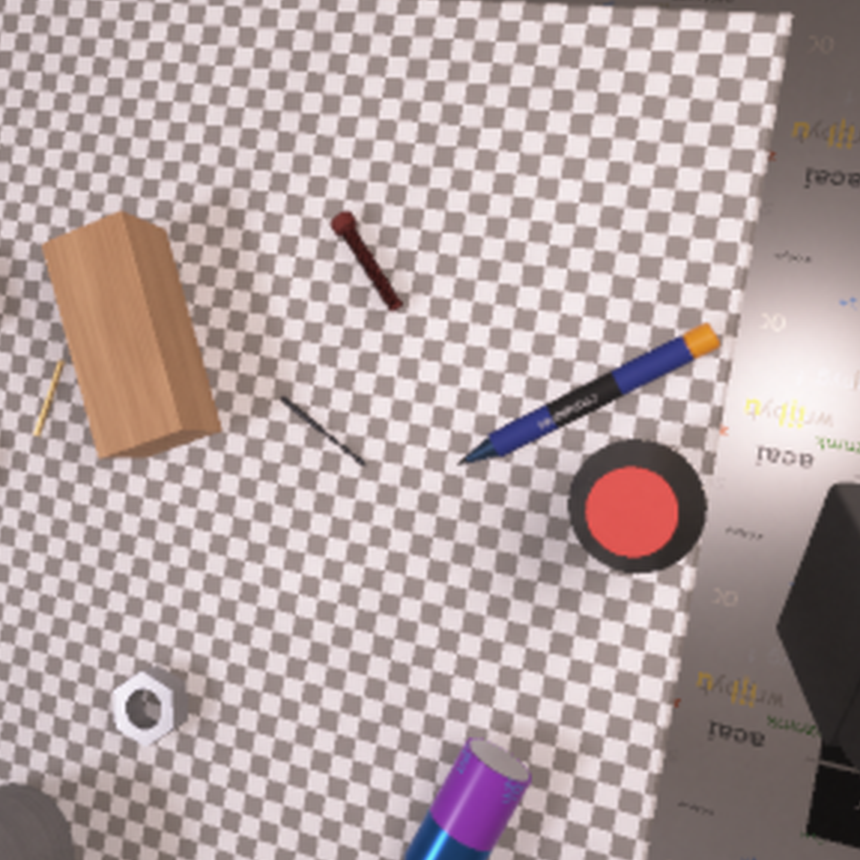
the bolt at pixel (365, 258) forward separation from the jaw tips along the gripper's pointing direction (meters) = 0.355
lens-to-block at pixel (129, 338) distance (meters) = 0.499
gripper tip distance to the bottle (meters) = 0.250
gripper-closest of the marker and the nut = marker
